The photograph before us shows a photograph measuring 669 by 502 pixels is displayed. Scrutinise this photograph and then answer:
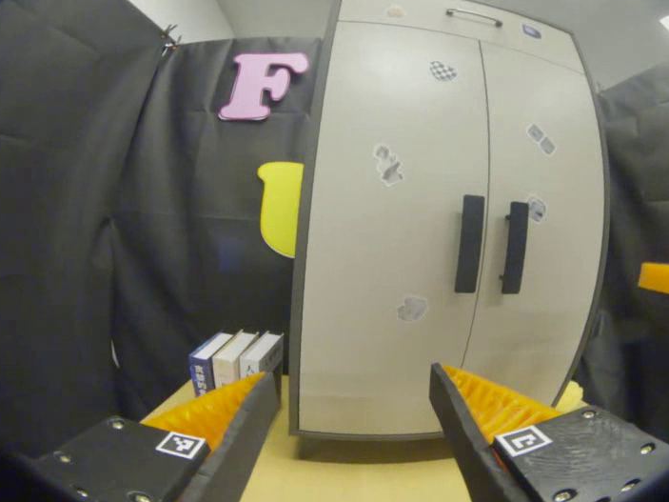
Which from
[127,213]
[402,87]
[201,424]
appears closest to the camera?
[201,424]

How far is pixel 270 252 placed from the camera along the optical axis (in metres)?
0.924

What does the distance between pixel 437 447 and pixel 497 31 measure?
98.7 centimetres

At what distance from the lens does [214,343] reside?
0.568m

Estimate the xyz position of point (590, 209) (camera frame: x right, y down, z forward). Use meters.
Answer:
(0.467, -0.075, 0.405)

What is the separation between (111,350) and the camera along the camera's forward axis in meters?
0.846

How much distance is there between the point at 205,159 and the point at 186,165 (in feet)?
0.241

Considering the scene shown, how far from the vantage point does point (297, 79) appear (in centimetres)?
91.8

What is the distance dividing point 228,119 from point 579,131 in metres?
1.018

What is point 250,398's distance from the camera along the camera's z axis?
12.3 cm

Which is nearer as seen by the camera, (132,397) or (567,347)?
(567,347)

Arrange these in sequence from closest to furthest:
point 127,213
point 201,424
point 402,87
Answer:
1. point 201,424
2. point 402,87
3. point 127,213

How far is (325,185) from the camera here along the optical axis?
0.411m

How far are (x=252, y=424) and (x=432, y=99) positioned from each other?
0.486m

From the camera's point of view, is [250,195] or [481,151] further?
[250,195]

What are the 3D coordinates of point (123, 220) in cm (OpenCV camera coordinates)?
(-75.8, -10.3, 89.3)

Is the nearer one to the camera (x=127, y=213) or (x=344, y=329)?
(x=344, y=329)

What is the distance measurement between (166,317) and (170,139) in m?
0.708

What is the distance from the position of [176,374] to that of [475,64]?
4.426ft

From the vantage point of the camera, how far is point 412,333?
0.431 metres

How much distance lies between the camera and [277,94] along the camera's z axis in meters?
0.928

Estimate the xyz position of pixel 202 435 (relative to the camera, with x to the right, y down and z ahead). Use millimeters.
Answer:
(-50, 80, 86)

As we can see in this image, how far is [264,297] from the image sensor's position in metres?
0.933
